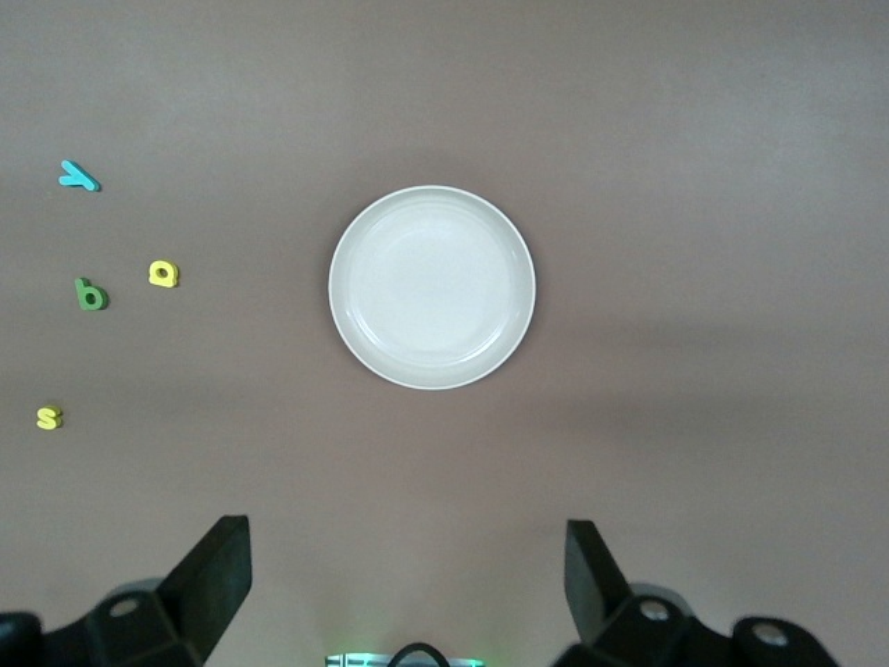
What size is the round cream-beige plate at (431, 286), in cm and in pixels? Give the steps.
True size ~ 20.0 cm
Edges: (328, 288), (536, 288)
Apparent size = 536 - 328 = 208 px
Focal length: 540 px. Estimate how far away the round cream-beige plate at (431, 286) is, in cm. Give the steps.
Depth = focal length * true size / apparent size = 540 * 20.0 / 208 = 51.9 cm
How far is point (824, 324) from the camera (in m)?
0.55
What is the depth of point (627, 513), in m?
0.60
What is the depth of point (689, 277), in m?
0.54
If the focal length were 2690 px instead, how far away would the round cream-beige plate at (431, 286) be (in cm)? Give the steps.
Depth = focal length * true size / apparent size = 2690 * 20.0 / 208 = 258.7 cm
